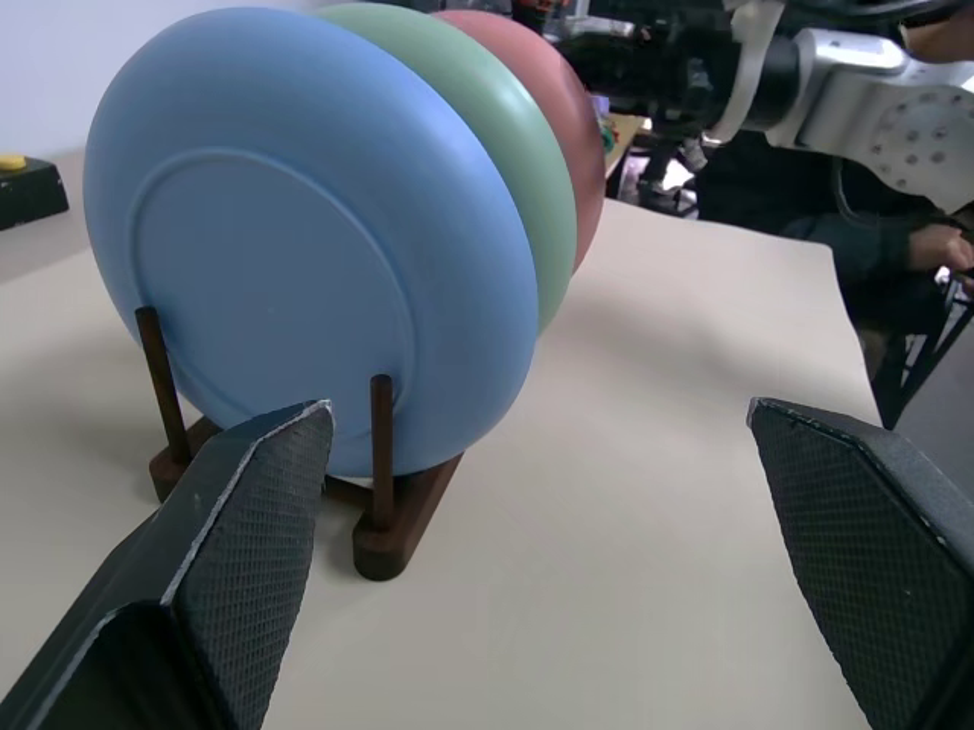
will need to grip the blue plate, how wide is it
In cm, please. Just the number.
17.2
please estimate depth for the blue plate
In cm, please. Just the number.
19.3
